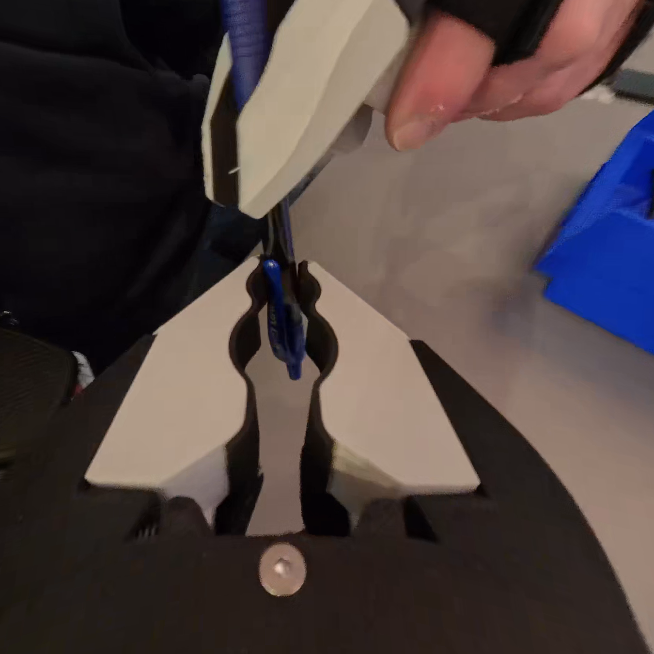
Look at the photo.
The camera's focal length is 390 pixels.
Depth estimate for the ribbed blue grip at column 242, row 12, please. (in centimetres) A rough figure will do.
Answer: 9 cm
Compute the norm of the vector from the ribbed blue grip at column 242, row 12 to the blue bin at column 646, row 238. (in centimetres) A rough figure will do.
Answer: 27 cm
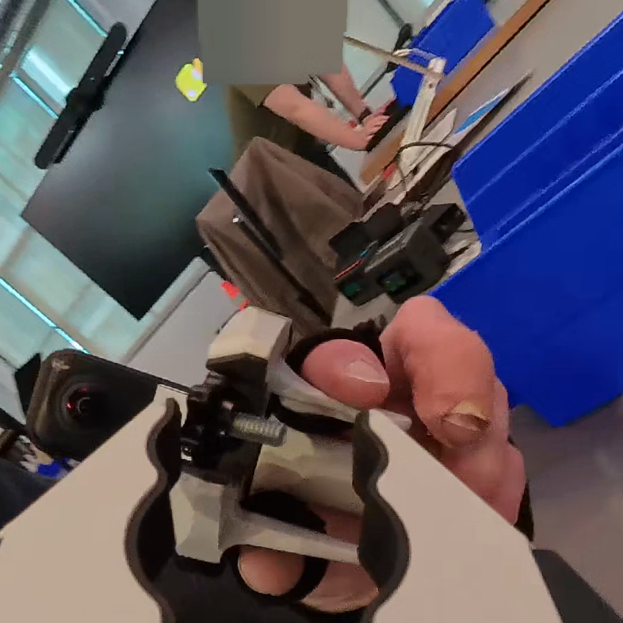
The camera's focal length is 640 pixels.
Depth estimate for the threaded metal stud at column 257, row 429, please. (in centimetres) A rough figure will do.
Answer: 14 cm
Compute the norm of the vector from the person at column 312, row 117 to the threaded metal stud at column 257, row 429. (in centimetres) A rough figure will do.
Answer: 238 cm
